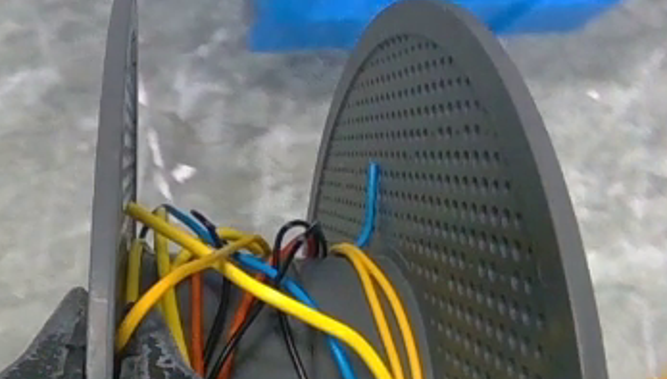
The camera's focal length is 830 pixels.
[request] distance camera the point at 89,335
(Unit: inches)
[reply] 4.3 inches
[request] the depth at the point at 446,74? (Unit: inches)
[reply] 6.3 inches
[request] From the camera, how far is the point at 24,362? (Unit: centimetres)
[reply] 10.1 centimetres
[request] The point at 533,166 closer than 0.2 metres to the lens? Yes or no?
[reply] yes
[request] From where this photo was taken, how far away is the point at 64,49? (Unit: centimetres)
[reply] 34.2 centimetres
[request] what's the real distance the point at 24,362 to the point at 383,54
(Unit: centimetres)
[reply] 11.4 centimetres
